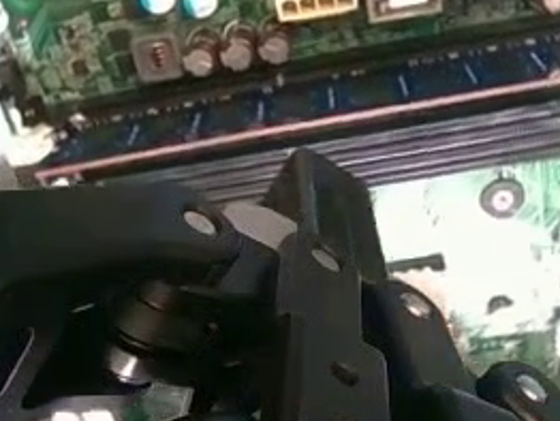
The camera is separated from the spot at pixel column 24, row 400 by 3.8 inches.
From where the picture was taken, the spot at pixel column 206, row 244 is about 4.4 inches away.
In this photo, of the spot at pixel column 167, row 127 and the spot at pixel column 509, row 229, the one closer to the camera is the spot at pixel column 167, row 127.
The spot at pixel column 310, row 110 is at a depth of 7.2 inches.
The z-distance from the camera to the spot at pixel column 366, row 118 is 7.1 inches.
